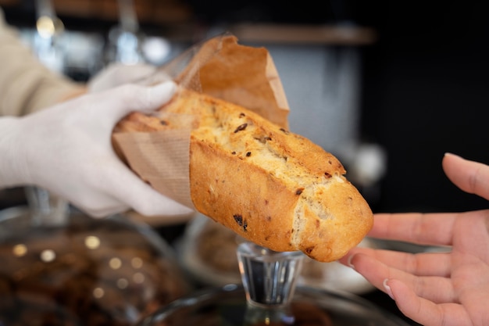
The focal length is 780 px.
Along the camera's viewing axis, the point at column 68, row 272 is 0.693m out.
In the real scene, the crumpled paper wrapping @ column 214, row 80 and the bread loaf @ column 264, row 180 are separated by 0.145m, point to point.
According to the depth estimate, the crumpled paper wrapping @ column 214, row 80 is 0.631m from the camera.
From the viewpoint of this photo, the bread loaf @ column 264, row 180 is 0.515m away.
